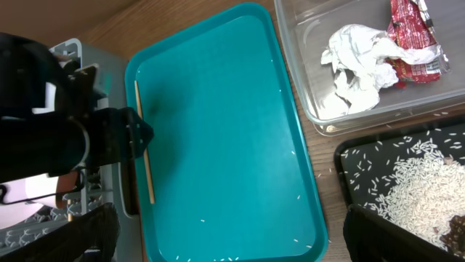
How far should you strafe to line up with the teal tray at (235, 211) (millimetres)? Leave out the unit. Count right as positive.
6

depth from camera for the teal tray at (235, 211)
Give it in millimetres. Leave out the unit.
370

Does the black tray at (451, 126) lie closer than 570 millimetres to the tips of the claw? Return a boolean.
true

